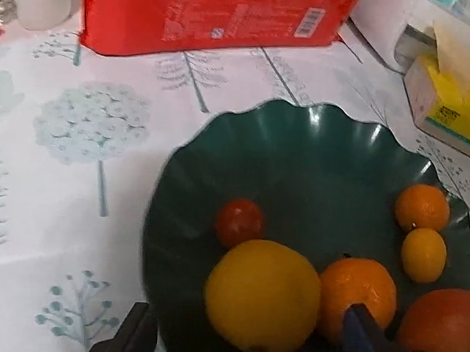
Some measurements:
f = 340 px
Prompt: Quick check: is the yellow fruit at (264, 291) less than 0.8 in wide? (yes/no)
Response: no

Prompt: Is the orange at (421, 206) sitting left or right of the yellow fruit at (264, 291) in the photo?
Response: right

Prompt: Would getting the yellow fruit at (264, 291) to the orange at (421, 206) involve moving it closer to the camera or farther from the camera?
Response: farther

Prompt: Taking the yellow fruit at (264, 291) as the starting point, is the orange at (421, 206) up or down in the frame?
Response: up

